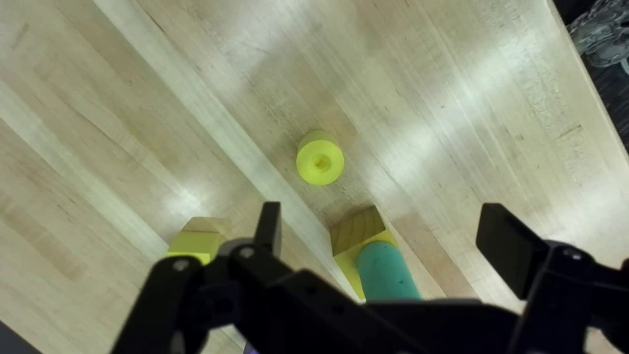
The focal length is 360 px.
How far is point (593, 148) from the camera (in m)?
0.322
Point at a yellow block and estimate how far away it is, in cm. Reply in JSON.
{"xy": [361, 230], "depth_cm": 31.0}
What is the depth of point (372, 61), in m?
0.296
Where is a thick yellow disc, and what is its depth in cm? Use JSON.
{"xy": [320, 154], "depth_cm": 28.4}
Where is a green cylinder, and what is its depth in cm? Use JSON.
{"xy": [383, 271], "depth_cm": 25.8}
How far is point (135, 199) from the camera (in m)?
0.332
